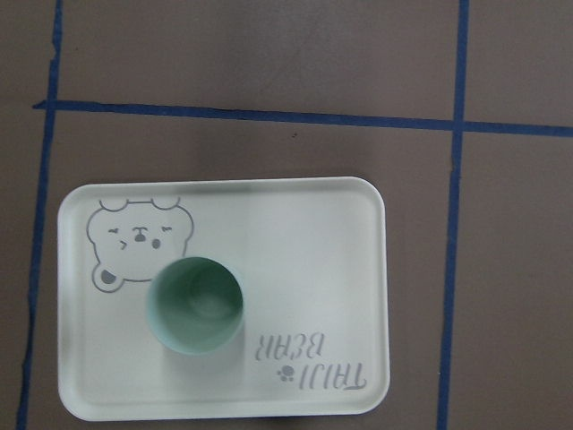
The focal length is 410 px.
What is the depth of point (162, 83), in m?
0.407
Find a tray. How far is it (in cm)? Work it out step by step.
Position in the image: (301, 242)
Edges: (58, 304), (386, 294)
Size in pixels = sqrt((386 - 58)^2 + (304 - 294)^2) = 328 px
Physical size ≈ 31.1 cm
Distance = focal length * physical size / size in pixels = 410 * 31.1 / 328 = 38.9 cm
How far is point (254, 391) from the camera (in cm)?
39.3
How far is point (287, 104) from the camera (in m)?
0.406
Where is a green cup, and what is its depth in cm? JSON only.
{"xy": [193, 296], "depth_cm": 39.6}
